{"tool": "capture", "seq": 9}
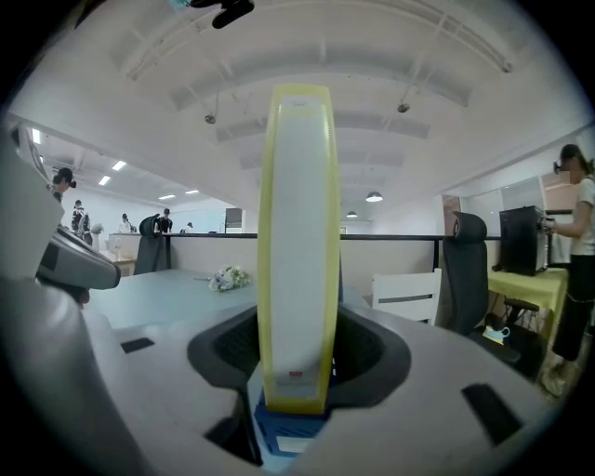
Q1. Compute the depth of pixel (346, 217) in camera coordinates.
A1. about 618.6 centimetres

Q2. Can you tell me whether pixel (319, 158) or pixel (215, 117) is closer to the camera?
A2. pixel (319, 158)

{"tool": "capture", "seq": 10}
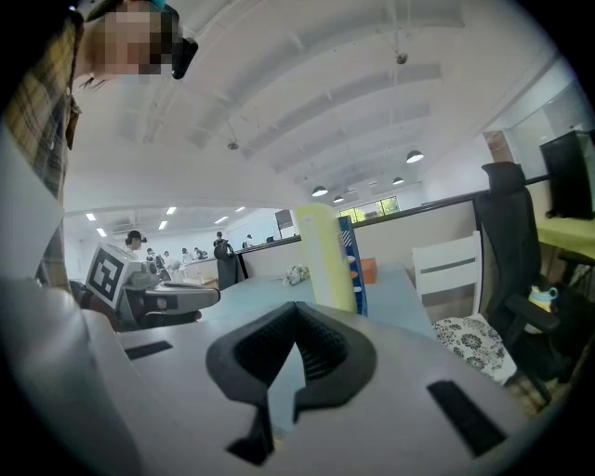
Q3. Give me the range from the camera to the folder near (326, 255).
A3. about 20.2 centimetres

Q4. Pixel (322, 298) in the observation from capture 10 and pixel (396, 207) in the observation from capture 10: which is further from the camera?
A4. pixel (396, 207) in the observation from capture 10

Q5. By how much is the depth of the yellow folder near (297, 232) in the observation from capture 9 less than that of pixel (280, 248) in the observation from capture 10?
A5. 97.9 centimetres

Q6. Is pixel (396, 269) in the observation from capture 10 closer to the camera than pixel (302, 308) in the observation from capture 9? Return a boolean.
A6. false

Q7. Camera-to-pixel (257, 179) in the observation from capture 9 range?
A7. about 506.6 centimetres

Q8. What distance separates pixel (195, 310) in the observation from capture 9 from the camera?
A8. about 35.0 centimetres

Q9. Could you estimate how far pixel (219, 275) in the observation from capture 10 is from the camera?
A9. about 133.8 centimetres

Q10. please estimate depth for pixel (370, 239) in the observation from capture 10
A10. about 75.1 centimetres

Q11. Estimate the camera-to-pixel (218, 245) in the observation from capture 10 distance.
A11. about 128.0 centimetres

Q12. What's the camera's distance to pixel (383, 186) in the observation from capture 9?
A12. about 471.6 centimetres

